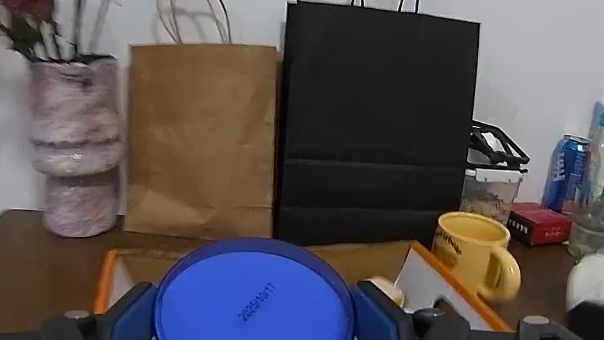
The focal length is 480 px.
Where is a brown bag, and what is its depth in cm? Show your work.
Location: (199, 103)
Edge pixels: (128, 106), (274, 112)
Size in pixels = √((274 − 128)² + (112 − 106)²) = 146 px
Physical size ≈ 20.6 cm
Distance from the camera = focal length × physical size ÷ size in pixels = 480 × 20.6 ÷ 146 = 67.7 cm
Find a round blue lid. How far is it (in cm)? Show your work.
Location: (253, 317)
Edge pixels: (155, 325), (353, 325)
Size in pixels = 353 − 155 = 198 px
Physical size ≈ 6.0 cm
Distance from the camera = focal length × physical size ÷ size in pixels = 480 × 6.0 ÷ 198 = 14.5 cm
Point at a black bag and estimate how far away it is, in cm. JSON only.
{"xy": [378, 88], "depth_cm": 58.5}
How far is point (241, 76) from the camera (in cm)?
62.3
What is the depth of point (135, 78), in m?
0.644
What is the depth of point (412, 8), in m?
0.661
